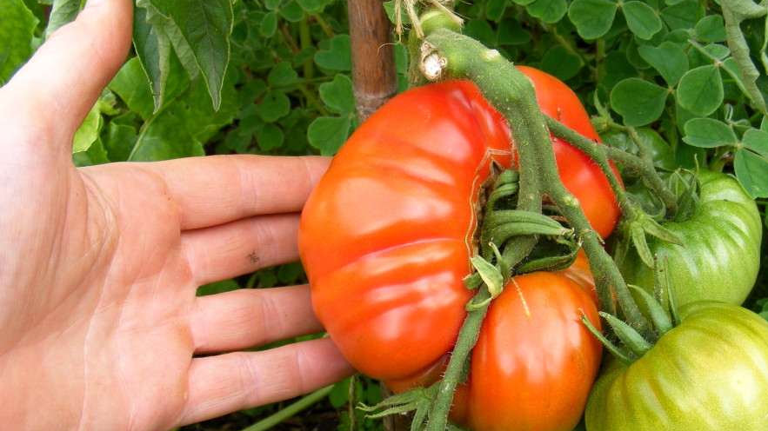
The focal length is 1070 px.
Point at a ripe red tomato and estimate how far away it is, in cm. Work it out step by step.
Location: (422, 218)
Edge pixels: (329, 330), (543, 74)
Apparent size = √((543 - 329)² + (330 - 74)²) = 334 px
Real size ≈ 11.7 cm
Depth = focal length · real size / apparent size = 1070 · 11.7 / 334 = 37.5 cm
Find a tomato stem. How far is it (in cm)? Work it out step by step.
Location: (530, 149)
Edge pixels: (445, 29), (648, 336)
Apparent size = √((648 - 445)² + (336 - 29)²) = 368 px
Real size ≈ 12.6 cm
Depth = focal length · real size / apparent size = 1070 · 12.6 / 368 = 36.6 cm
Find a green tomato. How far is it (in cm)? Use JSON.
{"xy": [699, 403], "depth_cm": 35.4}
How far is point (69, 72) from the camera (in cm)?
40.8
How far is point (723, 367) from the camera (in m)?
0.355
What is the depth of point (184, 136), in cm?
54.5
